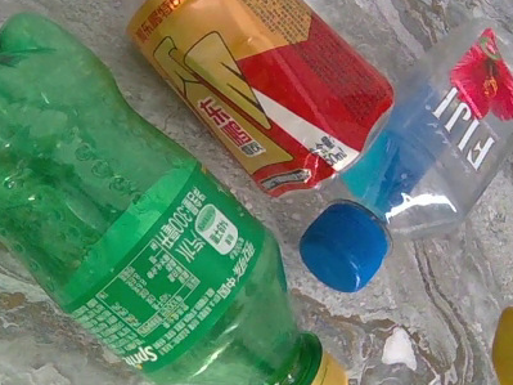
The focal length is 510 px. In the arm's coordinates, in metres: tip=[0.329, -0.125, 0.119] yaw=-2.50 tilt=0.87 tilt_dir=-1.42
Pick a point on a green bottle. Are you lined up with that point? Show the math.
Green bottle: pixel (111, 251)
Where the gripper would land if lowered straight down: (150, 328)
Error right in the image ~ -0.011 m
Error up in the image ~ 0.020 m
Image right, in the arm's axes = (cos(yaw), sin(yaw)) = (cos(-2.50), sin(-2.50)) = (-0.801, -0.598)
Image up, in the arm's axes = (-sin(yaw), cos(yaw)) = (0.598, -0.801)
Move = error right * image right + error up * image up = -0.011 * (-0.801, -0.598) + 0.020 * (0.598, -0.801) = (0.021, -0.009) m
Target = tip + move = (0.329, -0.125) + (0.021, -0.009) = (0.350, -0.134) m
Distance to move = sqrt(0.021**2 + (-0.009)**2) = 0.023 m
Lined up (within 0.02 m)? 0.023 >= 0.02, so no
